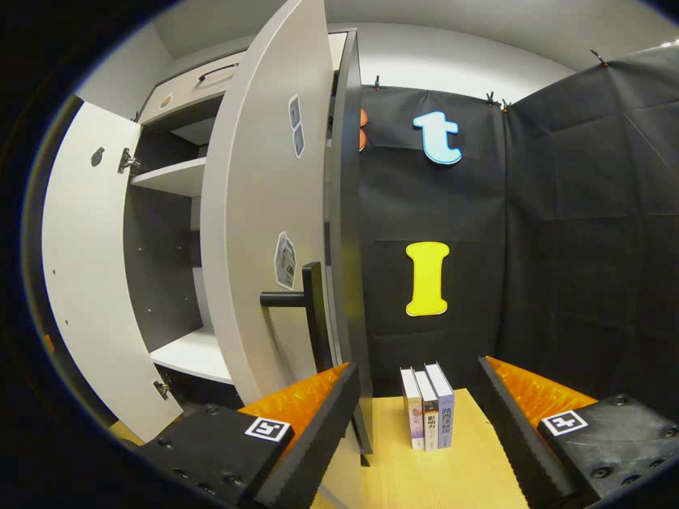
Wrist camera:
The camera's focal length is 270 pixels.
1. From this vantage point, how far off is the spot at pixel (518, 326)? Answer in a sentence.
The camera is 31.9 inches from the spot at pixel (518, 326).
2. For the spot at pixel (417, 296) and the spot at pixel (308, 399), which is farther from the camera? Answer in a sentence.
My answer is the spot at pixel (417, 296).
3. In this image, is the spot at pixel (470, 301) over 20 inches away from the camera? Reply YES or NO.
YES
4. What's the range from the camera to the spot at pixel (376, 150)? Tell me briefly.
Around 36.5 inches.
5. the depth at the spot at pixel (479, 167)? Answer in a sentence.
That's 35.0 inches.
